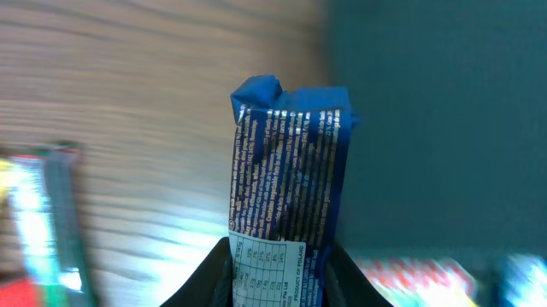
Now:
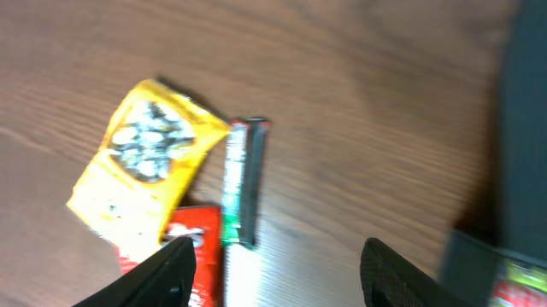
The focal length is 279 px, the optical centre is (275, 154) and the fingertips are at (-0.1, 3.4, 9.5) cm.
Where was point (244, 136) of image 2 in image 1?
[41, 176]
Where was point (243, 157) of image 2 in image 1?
[46, 205]
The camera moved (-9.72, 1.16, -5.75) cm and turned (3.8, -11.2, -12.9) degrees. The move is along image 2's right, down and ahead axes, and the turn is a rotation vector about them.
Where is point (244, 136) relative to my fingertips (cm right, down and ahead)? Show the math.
In image 1: (41, 176)
Lens distortion: small
Without the rotation = (41, 176) rotated by (-3.8, 11.2, 12.9) degrees = (120, 150)
Shift in x = 120 - 244 = -124 px
Pixels from centre = 120 - 275 = -155 px
Depth = (focal length × move right - pixels from centre × move ahead) / shift = (279 × (-9.72) - (-155) × (-5.75)) / (-124) = (-2711.88 - 891.25) / (-124) = -3603.13 / (-124) = 29.1 cm
Right of the camera = (x - centre x) × depth / focal length = (244 - 275) × 29.1 / 279 = -3.2 cm
Down from the camera = (y - centre y) × depth / focal length = (136 - 154) × 29.1 / 279 = -1.9 cm
From the fingertips = (right, down, depth) - fingertips = (-3.2, -1.9, 29.1) - (-0.1, 3.4, 9.5) = (-3.1, -5.3, 19.6) cm
Between the fingers? no
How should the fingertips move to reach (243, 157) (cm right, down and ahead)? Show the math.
In image 1: (46, 205)
Lens distortion: small
Without the rotation = (46, 205) rotated by (-3.8, 11.2, 12.9) degrees = (117, 176)
Shift in x = 117 - 243 = -126 px
Pixels from centre = 117 - 275 = -158 px
Depth = (focal length × move right - pixels from centre × move ahead) / shift = (279 × (-9.72) - (-158) × (-5.75)) / (-126) = (-2711.88 - 908.5) / (-126) = -3620.38 / (-126) = 28.7 cm
Right of the camera = (x - centre x) × depth / focal length = (243 - 275) × 28.7 / 279 = -3.3 cm
Down from the camera = (y - centre y) × depth / focal length = (157 - 154) × 28.7 / 279 = 0.3 cm
From the fingertips = (right, down, depth) - fingertips = (-3.3, 0.3, 28.7) - (-0.1, 3.4, 9.5) = (-3.2, -3.1, 19.2) cm
Between the fingers? no
